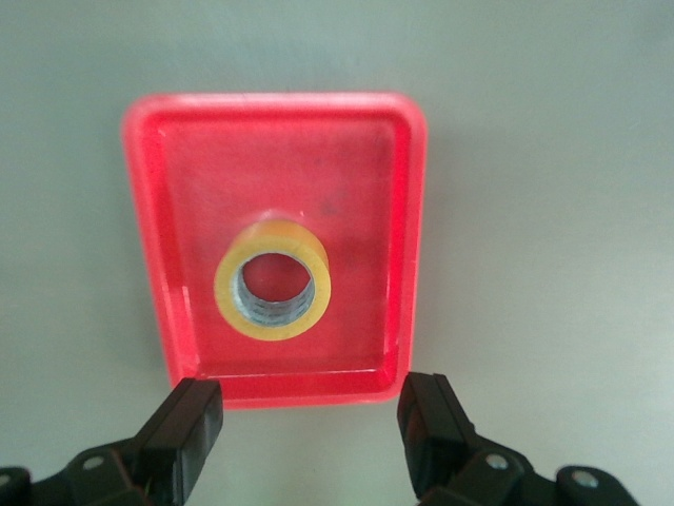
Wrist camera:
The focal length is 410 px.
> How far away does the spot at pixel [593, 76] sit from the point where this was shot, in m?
0.378 m
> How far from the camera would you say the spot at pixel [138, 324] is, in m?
0.448 m
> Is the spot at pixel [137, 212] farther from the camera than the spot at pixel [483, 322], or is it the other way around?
the spot at pixel [483, 322]
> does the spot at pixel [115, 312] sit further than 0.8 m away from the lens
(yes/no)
no
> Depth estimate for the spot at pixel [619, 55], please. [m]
0.373 m
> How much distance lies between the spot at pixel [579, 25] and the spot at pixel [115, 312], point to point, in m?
0.538 m
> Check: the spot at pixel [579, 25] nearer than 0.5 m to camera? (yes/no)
yes
